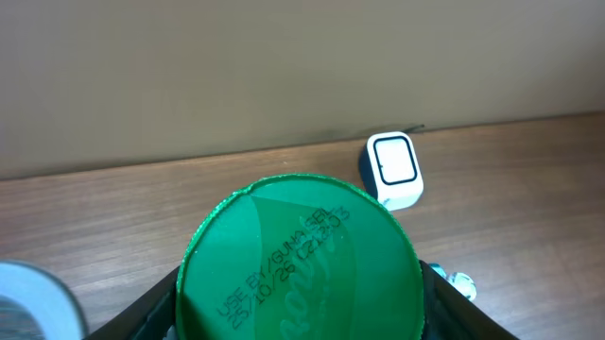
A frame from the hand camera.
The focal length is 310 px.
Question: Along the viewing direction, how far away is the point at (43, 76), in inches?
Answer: 14.7 inches.

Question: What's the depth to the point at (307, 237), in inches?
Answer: 3.3 inches.

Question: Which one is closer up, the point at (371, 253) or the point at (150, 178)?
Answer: The point at (371, 253).

